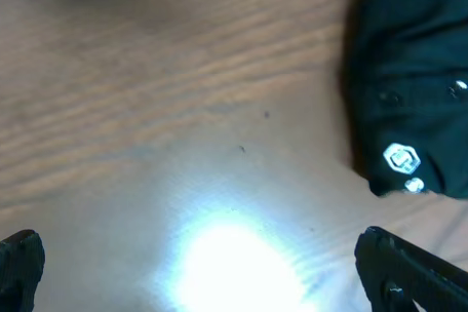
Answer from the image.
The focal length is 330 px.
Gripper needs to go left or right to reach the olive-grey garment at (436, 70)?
right
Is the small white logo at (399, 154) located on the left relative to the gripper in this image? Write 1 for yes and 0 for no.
0
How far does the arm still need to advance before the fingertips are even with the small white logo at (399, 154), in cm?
16.0 centimeters
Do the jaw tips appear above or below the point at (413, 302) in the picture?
above
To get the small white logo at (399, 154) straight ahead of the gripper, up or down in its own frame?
down
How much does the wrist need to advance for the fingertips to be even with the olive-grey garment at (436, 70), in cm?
18.4 centimeters
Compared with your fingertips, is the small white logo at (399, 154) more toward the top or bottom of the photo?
top
